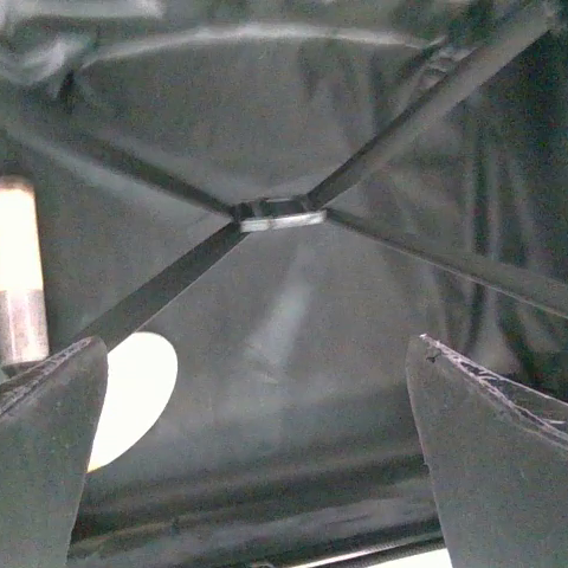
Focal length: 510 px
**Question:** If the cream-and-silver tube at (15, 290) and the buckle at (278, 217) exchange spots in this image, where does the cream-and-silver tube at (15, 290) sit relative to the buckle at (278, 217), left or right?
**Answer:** Right.

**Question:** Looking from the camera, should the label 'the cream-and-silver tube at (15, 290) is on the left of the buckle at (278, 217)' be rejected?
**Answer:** No.

